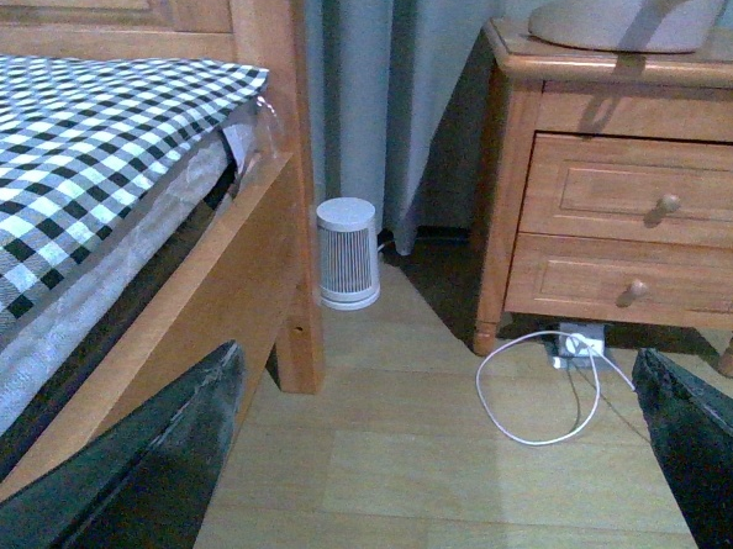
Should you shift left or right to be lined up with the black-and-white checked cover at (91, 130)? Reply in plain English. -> To reach the black-and-white checked cover, the hand has to go left.
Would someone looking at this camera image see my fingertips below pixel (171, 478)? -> No.
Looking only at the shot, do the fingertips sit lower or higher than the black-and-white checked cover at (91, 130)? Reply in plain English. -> In the shot, the fingertips appear lower than the black-and-white checked cover at (91, 130).
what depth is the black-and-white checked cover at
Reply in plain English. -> Looking through the camera, the black-and-white checked cover is about 29.7 cm away.
